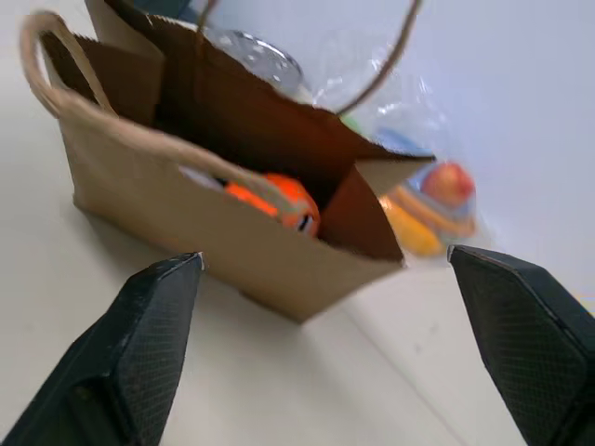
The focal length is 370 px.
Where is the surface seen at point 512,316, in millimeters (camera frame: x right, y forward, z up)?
(45, 73, -19)

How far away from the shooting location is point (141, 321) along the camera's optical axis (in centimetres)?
6.4

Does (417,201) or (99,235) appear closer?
(99,235)

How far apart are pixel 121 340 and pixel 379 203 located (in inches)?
7.62

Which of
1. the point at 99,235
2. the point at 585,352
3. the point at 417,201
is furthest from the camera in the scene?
the point at 417,201

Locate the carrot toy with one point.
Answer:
(293, 189)

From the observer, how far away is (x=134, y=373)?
6.1 centimetres

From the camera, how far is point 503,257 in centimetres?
8.2

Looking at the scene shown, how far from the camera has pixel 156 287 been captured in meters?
0.072

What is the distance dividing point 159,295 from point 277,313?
0.241 metres

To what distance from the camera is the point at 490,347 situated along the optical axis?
8.3 centimetres

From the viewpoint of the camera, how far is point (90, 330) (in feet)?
0.208

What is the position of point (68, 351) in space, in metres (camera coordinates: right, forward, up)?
(-0.037, 0.060, -0.022)

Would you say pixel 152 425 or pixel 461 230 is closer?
pixel 152 425

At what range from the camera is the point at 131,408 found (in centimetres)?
6.0

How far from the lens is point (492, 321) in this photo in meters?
0.081

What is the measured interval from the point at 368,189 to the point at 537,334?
181 mm

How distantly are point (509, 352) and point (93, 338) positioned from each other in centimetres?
8.0
